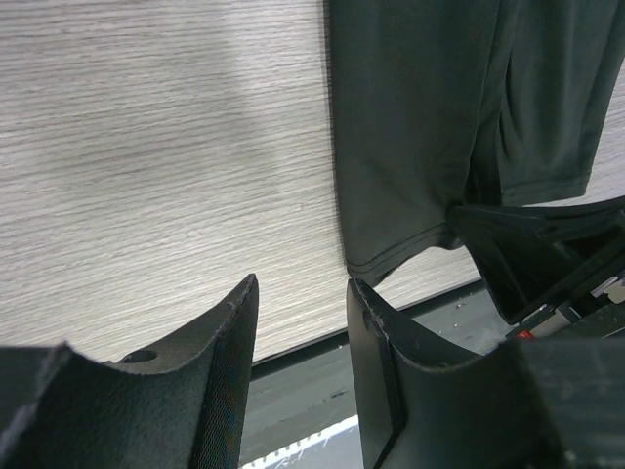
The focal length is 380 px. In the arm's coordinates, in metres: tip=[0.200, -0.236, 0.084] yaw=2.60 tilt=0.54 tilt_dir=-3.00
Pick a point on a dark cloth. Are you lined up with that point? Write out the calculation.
Dark cloth: at (472, 102)
Spot straight below the gripper: (248, 205)
Gap right in the picture: about 0.140 m
Gap up in the picture: about 0.045 m
Picture right, in the arm's axes = (cos(yaw), sin(yaw)) = (cos(2.60), sin(2.60)) = (-0.857, 0.516)
Picture up, in the arm's axes = (-sin(yaw), cos(yaw)) = (-0.516, -0.857)
Move = gap right * picture right + gap up * picture up = 0.140 * (-0.857, 0.516) + 0.045 * (-0.516, -0.857) = (-0.143, 0.034) m
Goal = tip + move = (0.200, -0.236) + (-0.143, 0.034) = (0.057, -0.202) m
Length of the move = sqrt((-0.143)^2 + 0.034^2) = 0.147 m
Lined up (within 0.02 m)? 0.147 >= 0.02, so no
